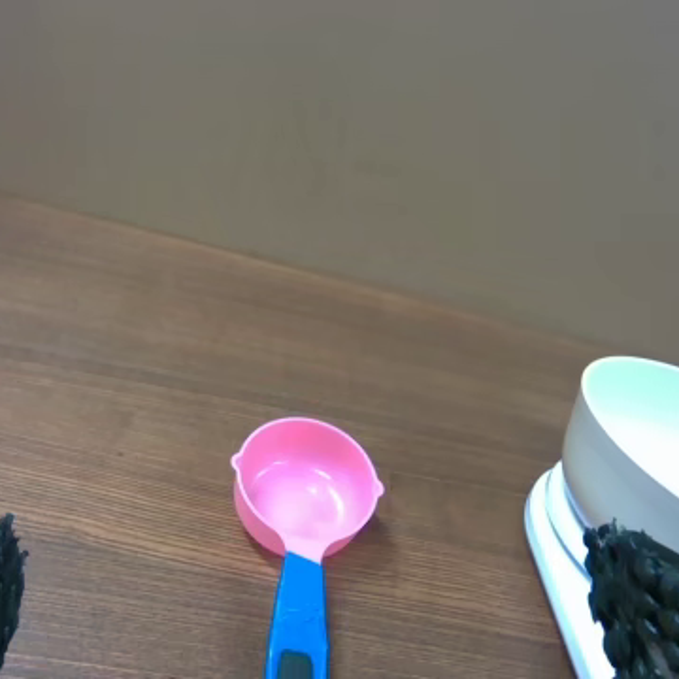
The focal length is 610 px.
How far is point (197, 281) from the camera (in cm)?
54.1
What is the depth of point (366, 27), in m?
0.518
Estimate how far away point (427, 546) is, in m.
0.340
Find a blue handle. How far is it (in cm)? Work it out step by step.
Position in the image: (295, 602)
Edges: (274, 615), (325, 615)
Apparent size = 325 - 274 = 51 px
True size: about 2.1 cm
Distance from the camera = focal length * true size / apparent size = 610 * 2.1 / 51 = 25.1 cm
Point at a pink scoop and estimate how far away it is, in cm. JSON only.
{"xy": [308, 487], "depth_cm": 33.4}
